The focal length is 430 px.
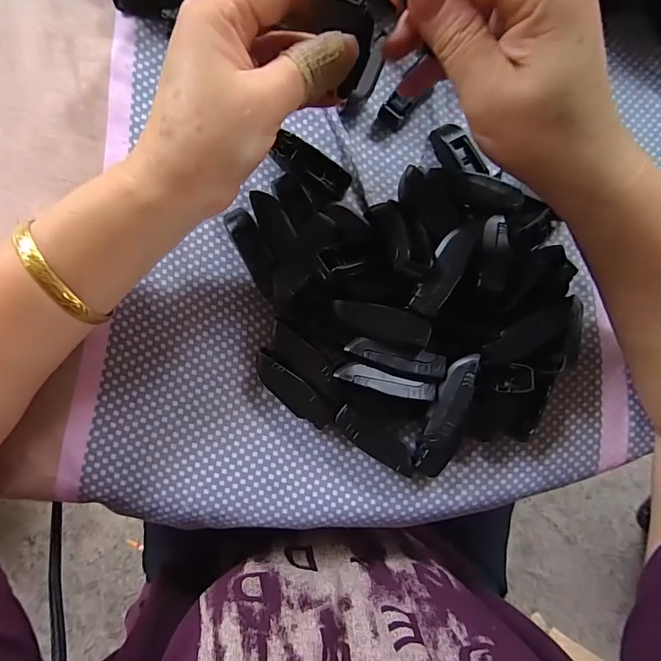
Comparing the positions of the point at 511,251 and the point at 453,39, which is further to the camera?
the point at 511,251

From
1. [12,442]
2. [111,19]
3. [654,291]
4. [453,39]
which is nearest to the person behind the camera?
[453,39]

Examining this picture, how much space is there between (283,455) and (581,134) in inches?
8.28

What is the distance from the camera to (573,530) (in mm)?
1119

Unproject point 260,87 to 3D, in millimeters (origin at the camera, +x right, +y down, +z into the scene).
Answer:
(-28, -97, 172)

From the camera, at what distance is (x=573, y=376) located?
281mm

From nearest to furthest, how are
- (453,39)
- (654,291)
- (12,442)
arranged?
(453,39), (654,291), (12,442)

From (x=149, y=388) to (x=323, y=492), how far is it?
11.8 centimetres

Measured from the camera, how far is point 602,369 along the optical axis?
282 millimetres

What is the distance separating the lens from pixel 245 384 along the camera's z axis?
0.254 metres

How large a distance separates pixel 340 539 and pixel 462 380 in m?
0.163

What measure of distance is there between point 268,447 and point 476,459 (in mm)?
129

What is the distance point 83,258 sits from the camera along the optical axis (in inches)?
7.12

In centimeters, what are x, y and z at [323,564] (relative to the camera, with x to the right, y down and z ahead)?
(-0.6, 16.0, 29.3)

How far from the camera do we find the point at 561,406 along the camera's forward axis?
11.00 inches

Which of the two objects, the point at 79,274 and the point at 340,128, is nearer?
the point at 79,274

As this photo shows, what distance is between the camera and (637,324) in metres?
0.230

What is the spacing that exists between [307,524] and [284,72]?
9.21 inches

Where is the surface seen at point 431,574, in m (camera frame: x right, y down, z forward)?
(0.064, 0.158, 0.280)

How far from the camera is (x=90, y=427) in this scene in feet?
0.782

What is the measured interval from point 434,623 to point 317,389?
144 millimetres

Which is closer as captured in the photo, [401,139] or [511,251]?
[511,251]

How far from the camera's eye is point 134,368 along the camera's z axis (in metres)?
0.243
